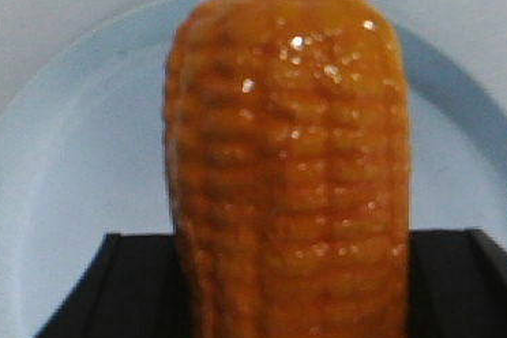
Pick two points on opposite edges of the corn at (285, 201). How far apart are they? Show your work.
Physical span ≈ 3.6 cm
Endpoints: (171, 201), (408, 201)
Span in the image = 408 − 171 = 237 px
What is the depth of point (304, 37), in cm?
9.4
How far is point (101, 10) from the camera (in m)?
0.221
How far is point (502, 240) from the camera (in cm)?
21.6
